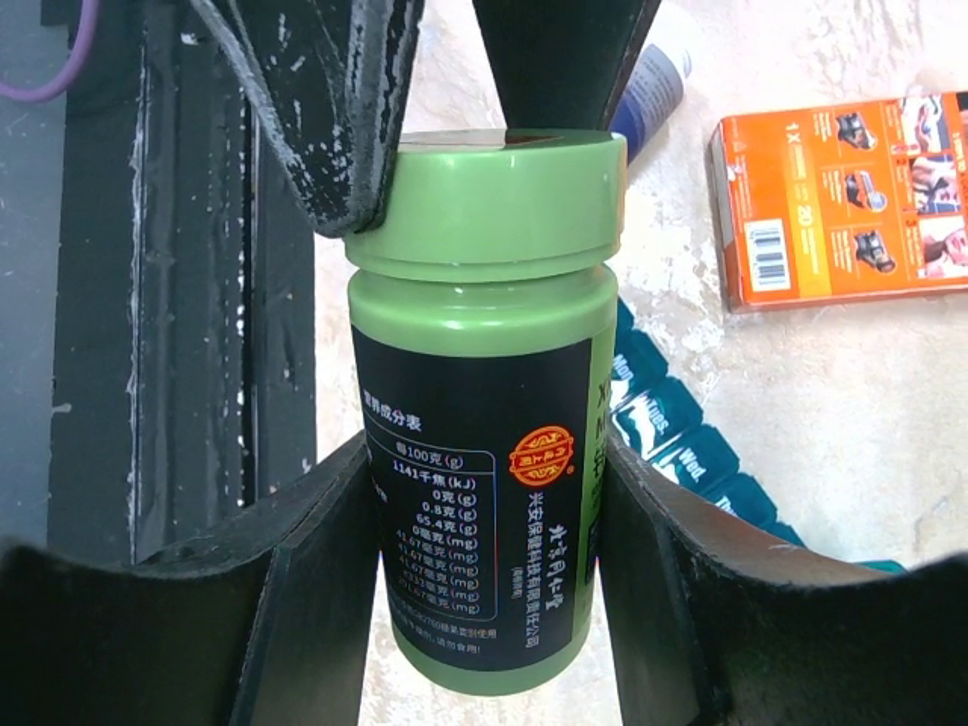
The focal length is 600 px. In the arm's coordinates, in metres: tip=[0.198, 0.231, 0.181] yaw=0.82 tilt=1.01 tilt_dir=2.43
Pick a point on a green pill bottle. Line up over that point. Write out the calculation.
Green pill bottle: at (486, 294)
Going straight down, the gripper lands at: (490, 443)
Gap right in the picture ≈ 0.005 m
Gap up in the picture ≈ 0.021 m
Picture right, in the arm's axes = (cos(yaw), sin(yaw)) = (cos(0.82), sin(0.82)) = (0.682, 0.731)
Picture up, in the arm's axes = (-sin(yaw), cos(yaw)) = (-0.731, 0.682)
Move = gap right * picture right + gap up * picture up = 0.005 * (0.682, 0.731) + 0.021 * (-0.731, 0.682) = (-0.012, 0.018) m
Goal = tip + move = (0.198, 0.231) + (-0.012, 0.018) = (0.186, 0.249) m
Distance to move = sqrt((-0.012)^2 + 0.018^2) = 0.022 m
Already lined up (within 0.02 m)? 0.022 >= 0.02, so no
